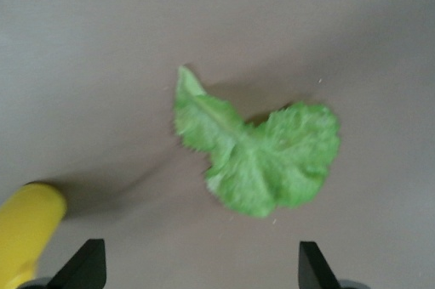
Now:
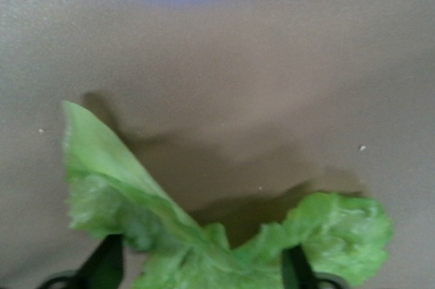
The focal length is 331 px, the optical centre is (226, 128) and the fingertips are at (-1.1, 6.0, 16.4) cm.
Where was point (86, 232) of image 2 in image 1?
[182, 142]
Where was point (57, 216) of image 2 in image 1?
[168, 136]
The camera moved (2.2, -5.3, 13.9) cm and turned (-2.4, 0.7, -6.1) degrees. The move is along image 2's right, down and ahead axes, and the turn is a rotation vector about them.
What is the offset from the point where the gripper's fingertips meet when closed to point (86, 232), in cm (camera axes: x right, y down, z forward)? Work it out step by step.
Match in image 1: (182, 142)
Lens distortion: small
Corrected for the turn = (182, 142) rotated by (2.4, -0.7, 6.1) degrees = (177, 123)
Shift in y = 123 − 232 = -109 px
Pixels from centre = 123 − 128 = -5 px
Depth = (focal length × move down − pixels from centre × move ahead) ÷ shift = (331 × (-5.3) − (-5) × 13.9) ÷ (-109) = (-1754.3 − (-69.5)) ÷ (-109) = -1684.8 ÷ (-109) = 15.5 cm
Right of the camera = (x − centre x) × depth ÷ focal length = (86 − 226) × 15.5 ÷ 331 = -6.6 cm
Down from the camera = (y − centre y) × depth ÷ focal length = (232 − 128) × 15.5 ÷ 331 = 4.9 cm
Offset = (right, down, depth) − fingertips = (-6.6, 4.9, 15.5) − (-1.1, 6.0, 16.4) = (-5.5, -1.1, -0.9) cm
Between the fingers? no
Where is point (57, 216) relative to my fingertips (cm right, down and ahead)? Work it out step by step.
Match in image 1: (168, 136)
Lens distortion: small
Corrected for the turn = (168, 136) rotated by (2.4, -0.7, 6.1) degrees = (164, 116)
Shift in x = 164 − 57 = 107 px
Pixels from centre = 164 − 226 = -62 px
Depth = (focal length × move right − pixels from centre × move ahead) ÷ shift = (331 × 2.2 − (-62) × 13.9) ÷ 107 = (728.2 − (-861.8)) ÷ 107 = 1590 ÷ 107 = 14.9 cm
Right of the camera = (x − centre x) × depth ÷ focal length = (57 − 226) × 14.9 ÷ 331 = -7.6 cm
Down from the camera = (y − centre y) × depth ÷ focal length = (216 − 128) × 14.9 ÷ 331 = 4.0 cm
Offset = (right, down, depth) − fingertips = (-7.6, 4.0, 14.9) − (-1.1, 6.0, 16.4) = (-6.5, -2.0, -1.5) cm
Between the fingers? no
